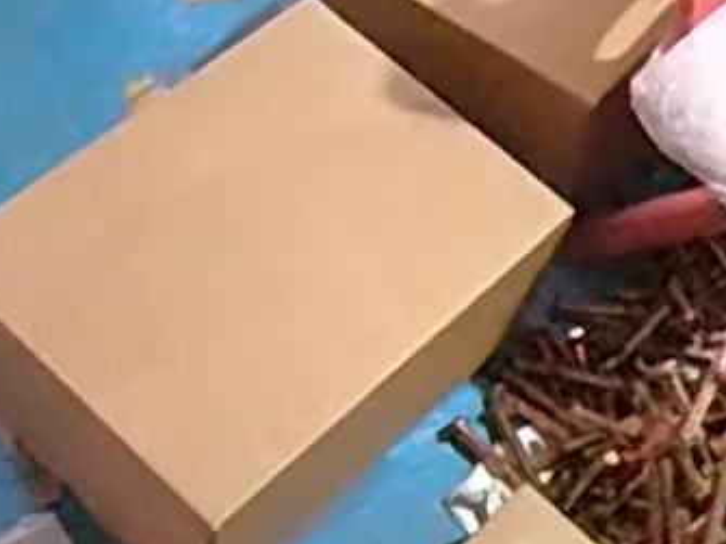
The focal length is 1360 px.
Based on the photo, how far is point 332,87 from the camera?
3.475 feet

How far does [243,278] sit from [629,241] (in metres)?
0.373

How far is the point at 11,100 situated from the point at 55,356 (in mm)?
448

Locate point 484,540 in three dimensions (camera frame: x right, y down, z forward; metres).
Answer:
(0.090, 0.200, 1.004)

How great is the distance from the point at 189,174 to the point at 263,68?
11.4 centimetres

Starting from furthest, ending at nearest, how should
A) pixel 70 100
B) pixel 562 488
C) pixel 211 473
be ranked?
pixel 70 100 → pixel 562 488 → pixel 211 473

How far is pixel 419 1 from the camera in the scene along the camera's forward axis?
1.176 metres

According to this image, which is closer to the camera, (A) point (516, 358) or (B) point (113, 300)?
(B) point (113, 300)

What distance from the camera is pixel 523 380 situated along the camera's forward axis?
46.02 inches

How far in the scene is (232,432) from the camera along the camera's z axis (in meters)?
0.917

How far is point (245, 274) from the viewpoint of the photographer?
97.5 cm

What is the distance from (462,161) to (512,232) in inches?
2.86

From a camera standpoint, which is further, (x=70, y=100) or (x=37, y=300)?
(x=70, y=100)

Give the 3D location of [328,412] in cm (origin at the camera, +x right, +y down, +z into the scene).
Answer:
(-2.4, 9.7, 93.3)

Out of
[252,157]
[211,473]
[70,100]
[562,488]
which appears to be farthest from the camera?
[70,100]

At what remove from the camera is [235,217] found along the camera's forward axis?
995 mm

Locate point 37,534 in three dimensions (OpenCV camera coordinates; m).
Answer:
(-0.250, 0.202, 1.035)

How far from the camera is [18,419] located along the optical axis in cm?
100.3

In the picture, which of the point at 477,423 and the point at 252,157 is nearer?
the point at 252,157

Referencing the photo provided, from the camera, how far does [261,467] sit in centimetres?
90.5

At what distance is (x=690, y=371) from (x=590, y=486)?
127 millimetres

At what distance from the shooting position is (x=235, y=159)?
1016mm

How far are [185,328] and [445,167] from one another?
0.240 m
